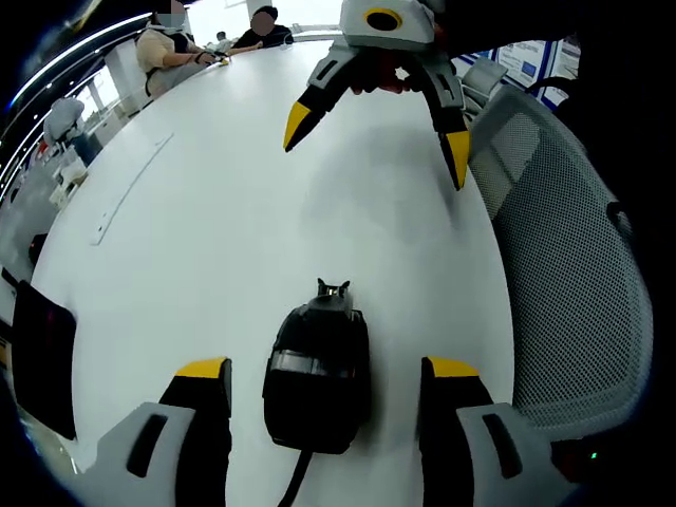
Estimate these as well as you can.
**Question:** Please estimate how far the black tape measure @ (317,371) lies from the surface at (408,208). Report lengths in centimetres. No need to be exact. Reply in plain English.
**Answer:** Just about 21 centimetres.

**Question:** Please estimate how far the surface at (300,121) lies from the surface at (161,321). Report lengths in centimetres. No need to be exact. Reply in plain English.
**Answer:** Just about 24 centimetres.

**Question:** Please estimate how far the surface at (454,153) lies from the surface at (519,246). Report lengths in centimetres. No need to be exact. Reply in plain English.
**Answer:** Just about 17 centimetres.

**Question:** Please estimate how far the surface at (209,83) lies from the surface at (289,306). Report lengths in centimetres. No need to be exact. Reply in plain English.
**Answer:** Just about 91 centimetres.

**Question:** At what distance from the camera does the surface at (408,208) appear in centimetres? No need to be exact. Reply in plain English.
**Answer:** Around 24 centimetres.

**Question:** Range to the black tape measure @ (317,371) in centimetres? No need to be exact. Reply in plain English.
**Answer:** Around 8 centimetres.

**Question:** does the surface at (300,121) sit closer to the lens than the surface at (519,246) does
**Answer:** Yes.

